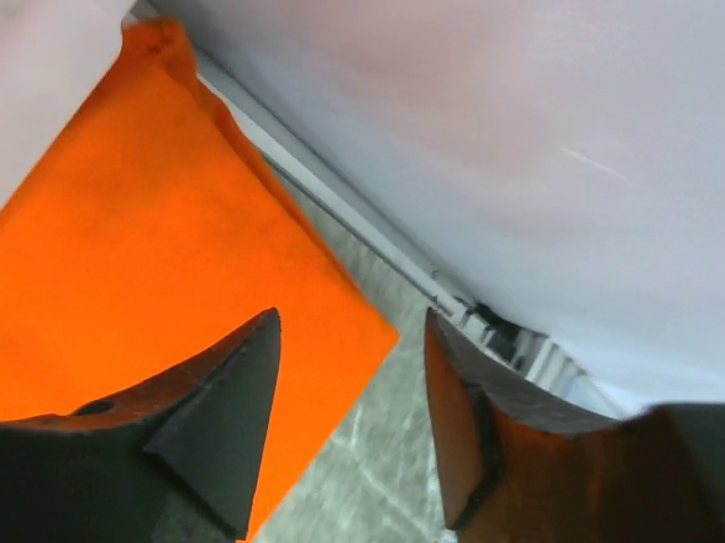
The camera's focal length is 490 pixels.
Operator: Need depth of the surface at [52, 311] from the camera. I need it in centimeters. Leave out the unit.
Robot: 18.6
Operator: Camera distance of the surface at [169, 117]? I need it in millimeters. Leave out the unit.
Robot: 192
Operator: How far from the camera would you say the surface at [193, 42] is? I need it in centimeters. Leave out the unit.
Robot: 24.5
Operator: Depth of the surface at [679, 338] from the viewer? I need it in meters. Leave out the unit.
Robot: 0.270
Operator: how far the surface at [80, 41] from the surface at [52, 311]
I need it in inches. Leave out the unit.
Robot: 4.6
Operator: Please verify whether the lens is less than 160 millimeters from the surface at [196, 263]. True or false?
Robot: false
